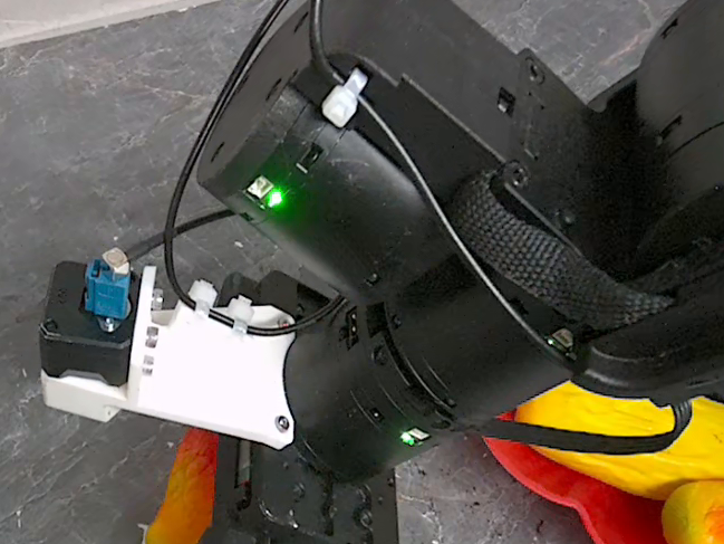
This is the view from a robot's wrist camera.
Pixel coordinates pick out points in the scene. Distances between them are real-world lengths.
Q1. How far does the point at (426, 256) sit from the point at (465, 293)? Answer in a sentence.
A1. From the point at (465, 293) to the point at (426, 256) it is 1.5 centimetres.

Q2. Estimate how far the point at (533, 325) lies from the point at (633, 236) in the physical scene. Answer in a sentence.
A2. As the crow flies, the point at (633, 236) to the point at (533, 325) is 3.0 centimetres.

Q3. Guess how far the point at (465, 293) is from the lens. Answer in a sentence.
A3. In camera coordinates, the point at (465, 293) has a depth of 22.0 centimetres.

Q4. At what distance from the camera does the point at (123, 122) appear? Answer in a sentence.
A4. The range from the camera to the point at (123, 122) is 53.9 centimetres.

Q5. Give me the depth of the point at (633, 236). Tell me briefly.
A5. The point at (633, 236) sits 19.9 centimetres from the camera.

